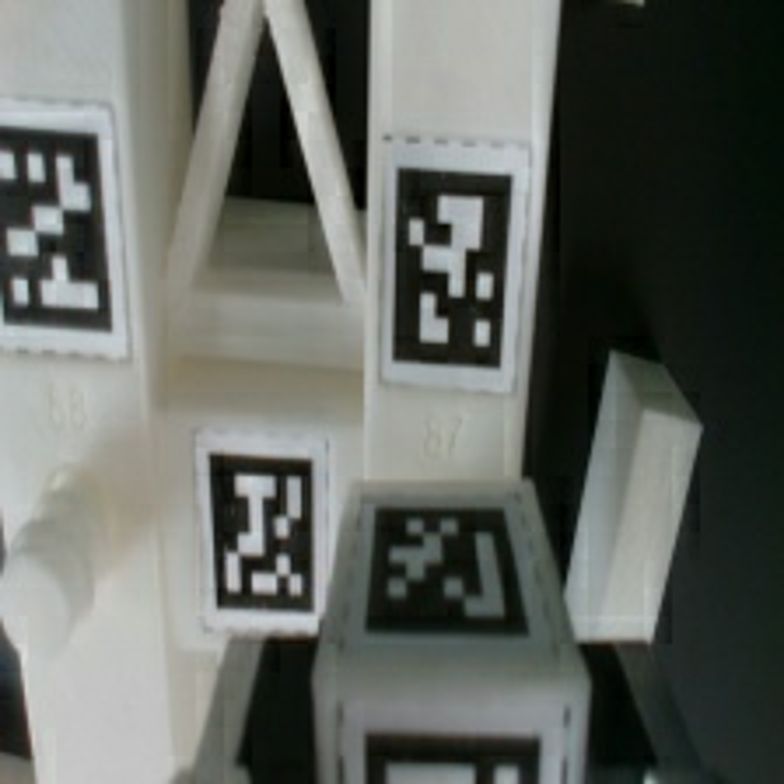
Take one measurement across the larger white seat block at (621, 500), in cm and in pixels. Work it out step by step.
Actual span: about 3.3 cm
Edges: (587, 494), (680, 512)
Span in the image = sqrt((680 - 587)^2 + (512 - 494)^2) = 95 px
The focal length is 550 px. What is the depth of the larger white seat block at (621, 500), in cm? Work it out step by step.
Distance from the camera = focal length * actual span / span in the image = 550 * 3.3 / 95 = 19.1 cm
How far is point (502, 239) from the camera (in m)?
0.09
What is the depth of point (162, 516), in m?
0.10
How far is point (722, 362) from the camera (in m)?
0.21
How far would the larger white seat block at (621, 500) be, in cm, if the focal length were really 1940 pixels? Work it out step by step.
Distance from the camera = focal length * actual span / span in the image = 1940 * 3.3 / 95 = 67.4 cm
